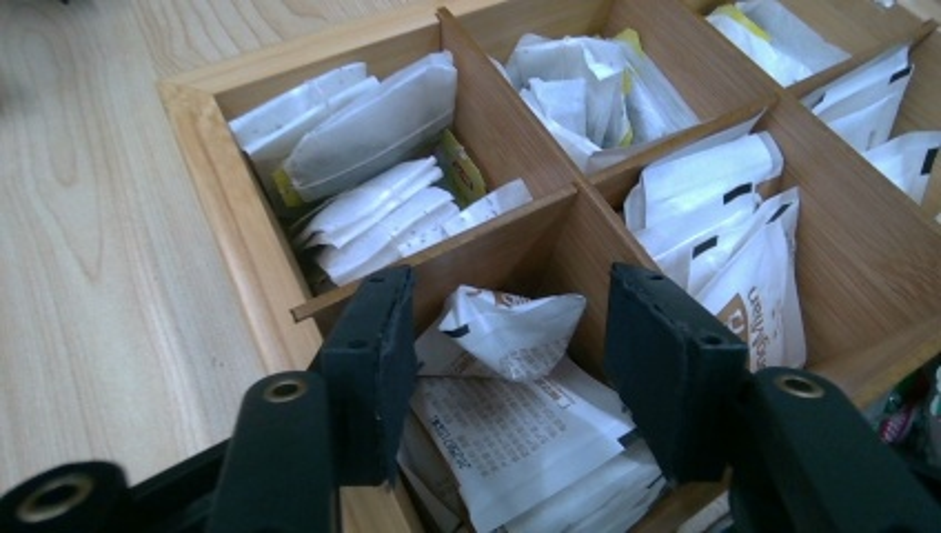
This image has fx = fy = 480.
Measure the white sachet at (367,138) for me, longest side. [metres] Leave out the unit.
0.056

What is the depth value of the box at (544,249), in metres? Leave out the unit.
0.129

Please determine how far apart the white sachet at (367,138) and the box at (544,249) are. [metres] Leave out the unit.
0.060

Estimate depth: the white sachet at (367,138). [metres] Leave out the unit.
0.138

